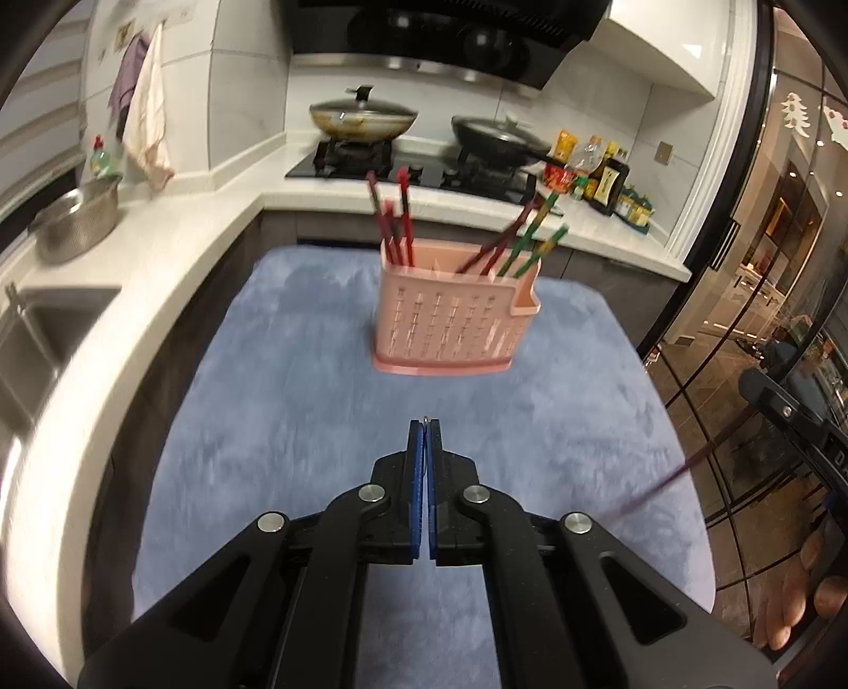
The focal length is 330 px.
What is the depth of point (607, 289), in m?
0.89
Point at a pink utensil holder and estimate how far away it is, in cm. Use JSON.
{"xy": [443, 321], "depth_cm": 34.8}
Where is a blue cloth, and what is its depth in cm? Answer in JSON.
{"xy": [286, 417], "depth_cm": 32.5}
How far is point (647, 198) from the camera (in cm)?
93.3
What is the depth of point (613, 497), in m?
0.31
